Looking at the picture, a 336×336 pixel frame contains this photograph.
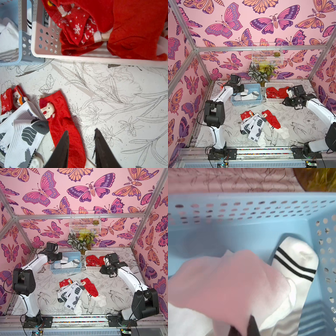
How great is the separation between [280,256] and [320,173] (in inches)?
5.85

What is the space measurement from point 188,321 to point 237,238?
122mm

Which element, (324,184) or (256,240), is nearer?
(256,240)

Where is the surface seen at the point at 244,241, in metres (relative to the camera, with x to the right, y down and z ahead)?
(-0.013, -0.016, 0.227)

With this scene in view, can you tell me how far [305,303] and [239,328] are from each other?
19.8 cm

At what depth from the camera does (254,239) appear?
232 millimetres

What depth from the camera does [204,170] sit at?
219 mm

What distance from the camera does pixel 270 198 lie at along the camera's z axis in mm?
160

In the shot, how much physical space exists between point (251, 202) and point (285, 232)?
0.109m

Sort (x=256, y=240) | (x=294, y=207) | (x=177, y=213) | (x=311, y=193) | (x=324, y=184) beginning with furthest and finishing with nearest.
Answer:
(x=324, y=184), (x=256, y=240), (x=294, y=207), (x=311, y=193), (x=177, y=213)

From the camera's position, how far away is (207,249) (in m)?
0.209

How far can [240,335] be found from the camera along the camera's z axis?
7.8 cm

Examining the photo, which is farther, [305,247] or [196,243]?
[305,247]

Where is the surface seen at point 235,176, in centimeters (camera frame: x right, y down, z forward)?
(-2.8, -11.9, 23.5)

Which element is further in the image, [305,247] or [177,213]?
[305,247]

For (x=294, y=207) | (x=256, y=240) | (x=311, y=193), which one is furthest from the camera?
(x=256, y=240)

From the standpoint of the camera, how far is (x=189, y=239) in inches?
7.95

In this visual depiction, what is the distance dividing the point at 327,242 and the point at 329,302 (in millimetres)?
93

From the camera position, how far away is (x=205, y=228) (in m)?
0.209

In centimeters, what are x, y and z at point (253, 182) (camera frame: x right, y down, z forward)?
(0.1, -11.2, 24.4)

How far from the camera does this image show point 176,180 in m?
0.204

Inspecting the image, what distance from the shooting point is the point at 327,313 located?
0.256 metres

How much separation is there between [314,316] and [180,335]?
206mm
